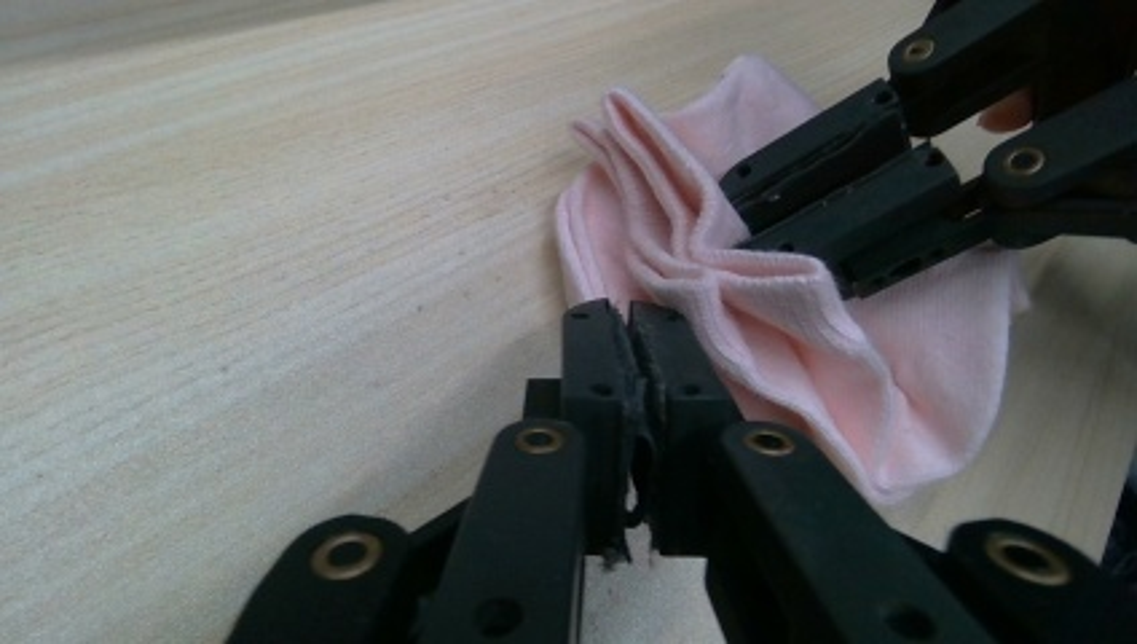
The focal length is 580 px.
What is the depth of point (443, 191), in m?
0.128
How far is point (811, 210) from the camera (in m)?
0.100
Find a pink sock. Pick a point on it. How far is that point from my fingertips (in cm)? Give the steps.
Where the fingertips would meet: pixel (618, 360), depth ≈ 11.4 cm
Pink sock: pixel (805, 334), depth ≈ 9.9 cm
Ahead = object depth − fingertip depth = 9.9 − 11.4 = -1.5 cm
Right of the fingertips ≈ 3.1 cm
Down from the fingertips ≈ -0.5 cm
Distance = √(ahead² + right² + down²) = √((-1.5)² + 3.1² + (-0.5)²) = 3.5 cm
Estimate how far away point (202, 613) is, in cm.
7.9
